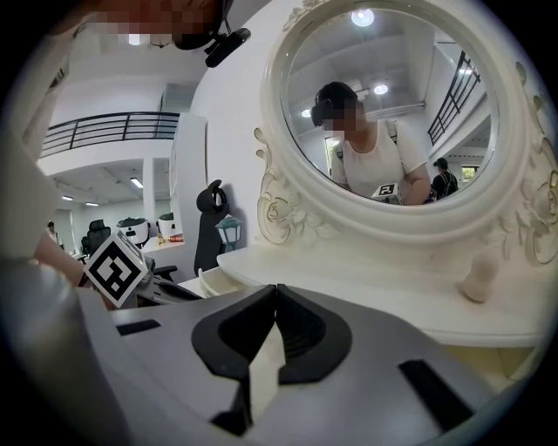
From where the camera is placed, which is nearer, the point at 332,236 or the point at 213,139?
the point at 332,236

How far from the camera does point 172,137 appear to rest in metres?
2.549

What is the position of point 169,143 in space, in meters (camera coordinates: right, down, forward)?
(-2.674, -1.887, 2.381)

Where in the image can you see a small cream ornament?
(479, 274)

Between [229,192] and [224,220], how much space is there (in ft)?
1.332

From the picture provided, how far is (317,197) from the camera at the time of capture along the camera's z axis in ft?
0.721

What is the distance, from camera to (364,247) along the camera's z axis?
185mm

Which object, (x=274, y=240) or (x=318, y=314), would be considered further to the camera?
(x=274, y=240)

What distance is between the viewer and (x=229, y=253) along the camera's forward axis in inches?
13.03

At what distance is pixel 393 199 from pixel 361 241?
8.2 centimetres

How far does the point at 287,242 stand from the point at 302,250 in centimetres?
4.1

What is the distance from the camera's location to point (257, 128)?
0.300 meters

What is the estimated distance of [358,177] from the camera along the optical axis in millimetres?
194

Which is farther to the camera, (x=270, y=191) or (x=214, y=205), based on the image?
(x=214, y=205)

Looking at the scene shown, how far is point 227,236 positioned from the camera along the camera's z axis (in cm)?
36.0

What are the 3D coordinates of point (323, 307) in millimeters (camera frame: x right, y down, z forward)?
(26, 52, 69)

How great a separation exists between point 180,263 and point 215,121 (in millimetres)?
1155

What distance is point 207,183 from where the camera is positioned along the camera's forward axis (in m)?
1.043
